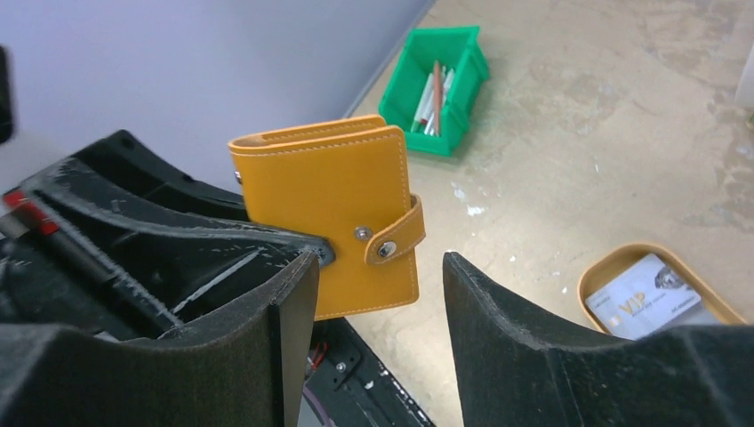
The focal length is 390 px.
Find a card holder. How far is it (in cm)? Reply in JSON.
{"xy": [323, 171], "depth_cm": 17.2}
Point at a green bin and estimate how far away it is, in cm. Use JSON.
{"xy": [446, 44], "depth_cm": 58.6}
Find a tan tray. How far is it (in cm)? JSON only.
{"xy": [613, 264], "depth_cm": 41.2}
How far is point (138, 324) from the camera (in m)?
0.174
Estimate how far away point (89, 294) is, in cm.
16.1
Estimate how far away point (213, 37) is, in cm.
57.2
